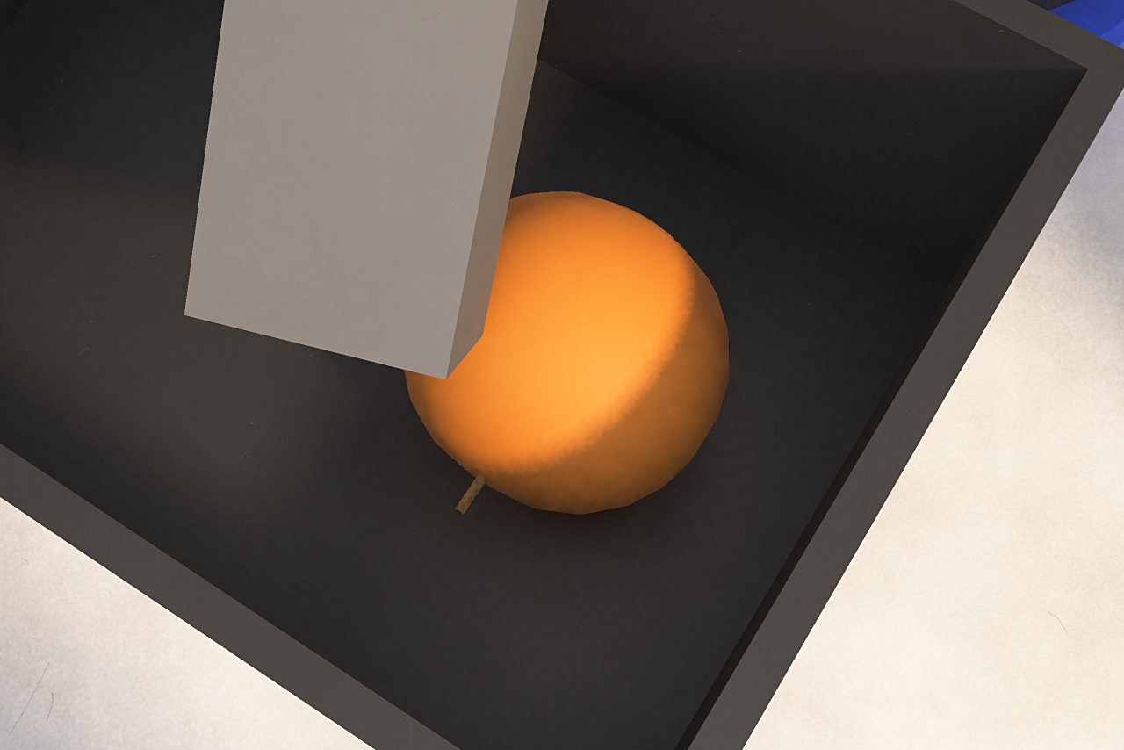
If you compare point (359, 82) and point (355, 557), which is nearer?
point (359, 82)

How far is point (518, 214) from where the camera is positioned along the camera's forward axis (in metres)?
0.334

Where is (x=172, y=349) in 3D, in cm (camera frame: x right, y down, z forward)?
(-11.0, -0.7, 40.2)

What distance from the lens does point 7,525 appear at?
38.9cm

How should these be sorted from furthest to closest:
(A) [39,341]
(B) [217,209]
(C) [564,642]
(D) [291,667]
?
(A) [39,341]
(C) [564,642]
(B) [217,209]
(D) [291,667]

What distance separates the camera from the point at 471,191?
0.902ft

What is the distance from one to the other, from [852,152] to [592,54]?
83 mm

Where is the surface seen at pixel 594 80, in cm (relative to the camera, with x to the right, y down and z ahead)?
(1.0, -8.8, 42.2)

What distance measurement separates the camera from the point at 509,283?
32.1 centimetres

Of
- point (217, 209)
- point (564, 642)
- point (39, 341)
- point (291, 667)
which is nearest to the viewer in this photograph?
point (291, 667)

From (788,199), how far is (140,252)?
0.619ft

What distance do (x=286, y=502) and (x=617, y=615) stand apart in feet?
0.311

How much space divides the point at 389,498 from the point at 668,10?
0.489ft

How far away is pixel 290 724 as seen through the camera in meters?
0.371

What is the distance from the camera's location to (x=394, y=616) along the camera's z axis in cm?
37.7

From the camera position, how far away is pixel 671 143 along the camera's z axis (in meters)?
0.421

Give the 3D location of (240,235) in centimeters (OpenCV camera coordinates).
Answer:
(-6.4, -2.8, 28.5)

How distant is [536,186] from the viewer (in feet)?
1.368

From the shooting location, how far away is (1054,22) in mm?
299

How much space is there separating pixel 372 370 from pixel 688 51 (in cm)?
12.3

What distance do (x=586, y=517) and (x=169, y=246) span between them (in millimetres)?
145

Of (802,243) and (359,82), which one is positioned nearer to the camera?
(359,82)
